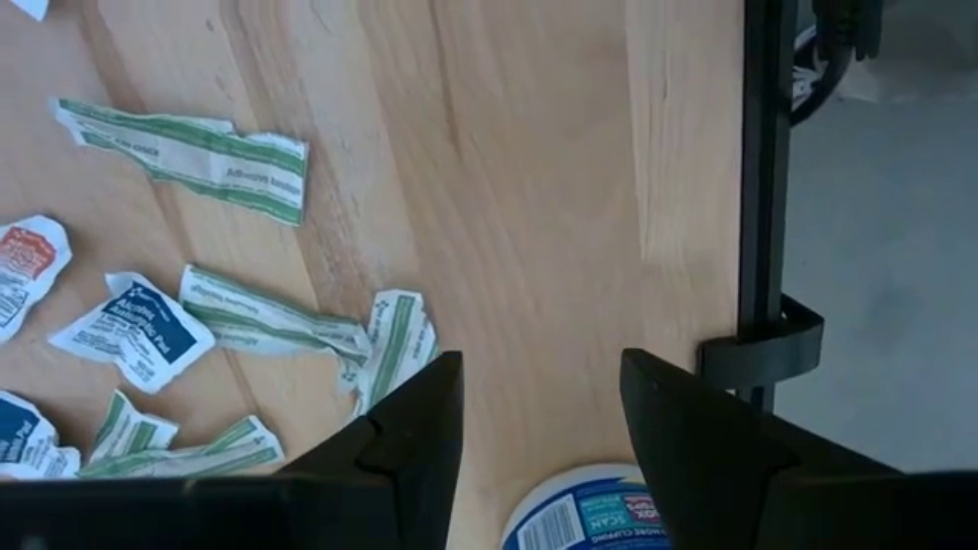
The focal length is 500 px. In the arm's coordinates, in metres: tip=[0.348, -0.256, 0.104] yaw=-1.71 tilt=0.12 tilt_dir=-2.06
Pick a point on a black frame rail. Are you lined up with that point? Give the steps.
Black frame rail: pixel (760, 182)
Going straight down, the gripper lands at: (490, 233)
Error right in the image ~ 0.111 m
Error up in the image ~ 0.019 m
Image right, in the arm's axes = (cos(yaw), sin(yaw)) = (cos(-1.71), sin(-1.71)) = (-0.139, -0.990)
Image up, in the arm's axes = (-sin(yaw), cos(yaw)) = (0.990, -0.139)
Move = error right * image right + error up * image up = 0.111 * (-0.139, -0.990) + 0.019 * (0.990, -0.139) = (0.003, -0.113) m
Goal = tip + move = (0.348, -0.256) + (0.003, -0.113) = (0.351, -0.369) m
Length of the move = sqrt(0.003**2 + (-0.113)**2) = 0.113 m
Lined up (within 0.02 m)? 0.113 >= 0.02, so no
